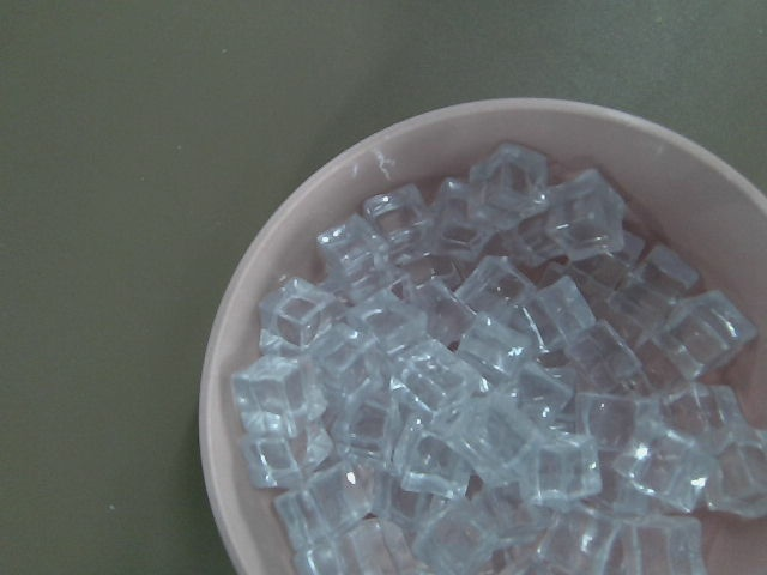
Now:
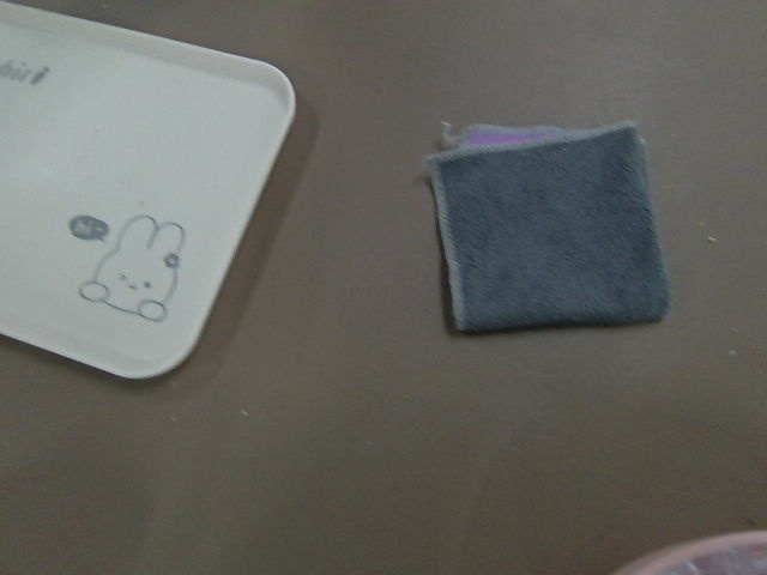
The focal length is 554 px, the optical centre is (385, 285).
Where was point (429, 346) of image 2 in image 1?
out of view
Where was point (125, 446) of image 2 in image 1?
out of view
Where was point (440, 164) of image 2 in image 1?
out of view
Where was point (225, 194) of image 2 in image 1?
out of view
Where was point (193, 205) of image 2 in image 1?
out of view
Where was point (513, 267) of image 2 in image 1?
out of view
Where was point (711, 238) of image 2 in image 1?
out of view
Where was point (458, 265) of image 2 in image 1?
out of view
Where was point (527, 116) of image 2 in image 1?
out of view
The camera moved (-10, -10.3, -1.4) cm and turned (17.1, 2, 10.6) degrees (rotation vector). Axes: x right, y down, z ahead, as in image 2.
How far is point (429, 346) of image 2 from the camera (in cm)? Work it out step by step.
In image 1: out of view, so can't triangulate
Estimated depth ≈ 32.2 cm
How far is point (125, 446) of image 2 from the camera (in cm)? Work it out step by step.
In image 1: out of view, so can't triangulate
Estimated depth ≈ 31.9 cm
